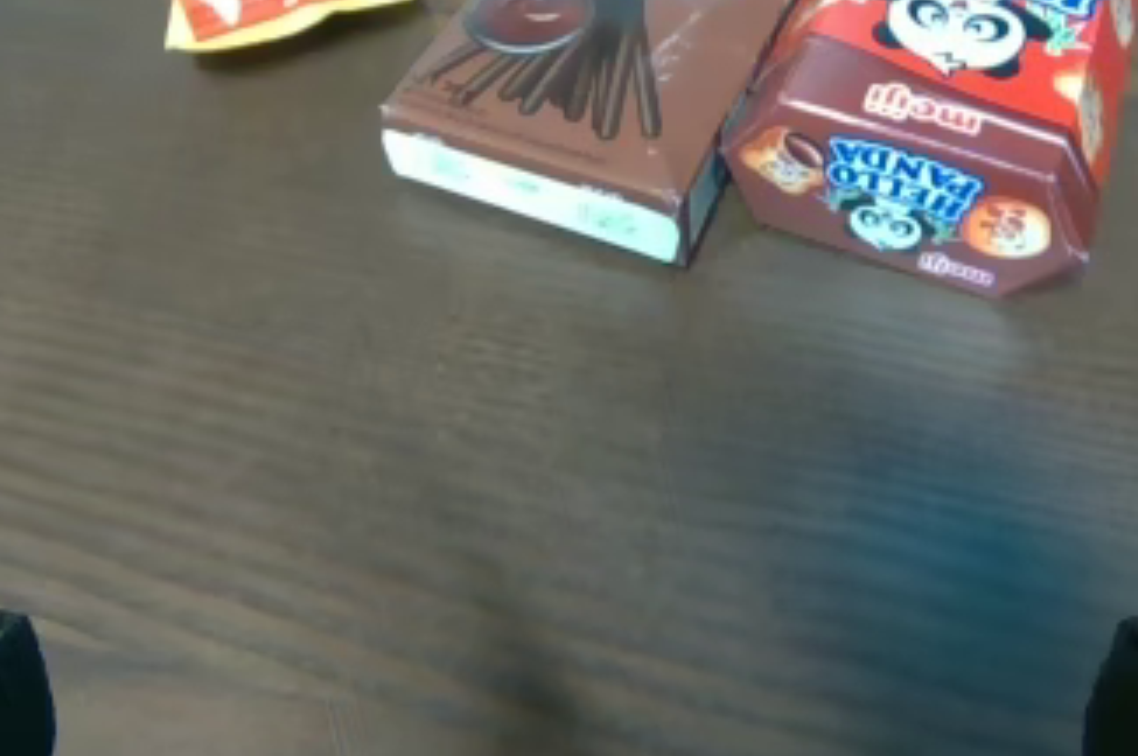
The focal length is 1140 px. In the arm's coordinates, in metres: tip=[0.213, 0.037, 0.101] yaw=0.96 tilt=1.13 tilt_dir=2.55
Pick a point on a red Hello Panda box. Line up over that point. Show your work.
Red Hello Panda box: at (964, 40)
Spot straight below the gripper: below the image
Error right in the image ~ 0.087 m
Error up in the image ~ 0.162 m
Image right, in the arm's axes = (cos(yaw), sin(yaw)) = (cos(0.96), sin(0.96)) = (0.574, 0.819)
Image up, in the arm's axes = (-sin(yaw), cos(yaw)) = (-0.819, 0.574)
Move = error right * image right + error up * image up = 0.087 * (0.574, 0.819) + 0.162 * (-0.819, 0.574) = (-0.083, 0.164) m
Goal = tip + move = (0.213, 0.037) + (-0.083, 0.164) = (0.130, 0.201) m
Length of the move = sqrt((-0.083)**2 + 0.164**2) = 0.184 m
Lined up to begin with (within 0.02 m)? 0.184 >= 0.02, so no
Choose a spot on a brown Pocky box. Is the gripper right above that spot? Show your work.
Brown Pocky box: at (593, 29)
Spot straight below the gripper: below the image
Error right in the image ~ 0.006 m
Error up in the image ~ 0.187 m
Image right, in the arm's axes = (cos(yaw), sin(yaw)) = (cos(0.96), sin(0.96)) = (0.574, 0.819)
Image up, in the arm's axes = (-sin(yaw), cos(yaw)) = (-0.819, 0.574)
Move = error right * image right + error up * image up = 0.006 * (0.574, 0.819) + 0.187 * (-0.819, 0.574) = (-0.150, 0.112) m
Goal = tip + move = (0.213, 0.037) + (-0.150, 0.112) = (0.063, 0.149) m
Length of the move = sqrt((-0.150)**2 + 0.112**2) = 0.187 m
Lined up (within 0.02 m)? 0.187 >= 0.02, so no
